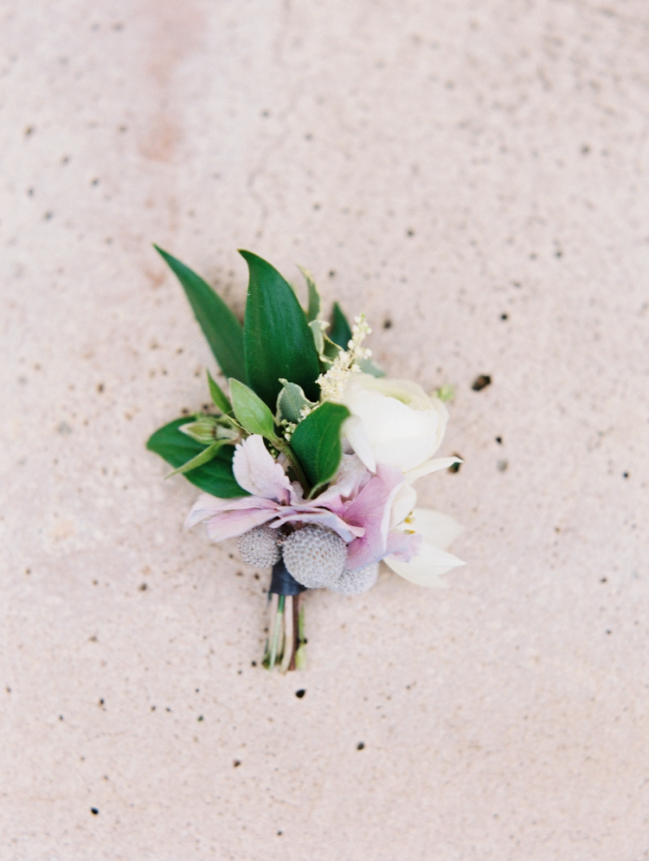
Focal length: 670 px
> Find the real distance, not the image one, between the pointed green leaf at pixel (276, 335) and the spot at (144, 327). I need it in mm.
58
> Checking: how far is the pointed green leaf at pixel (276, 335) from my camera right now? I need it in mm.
174
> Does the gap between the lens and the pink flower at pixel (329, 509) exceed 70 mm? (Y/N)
Y
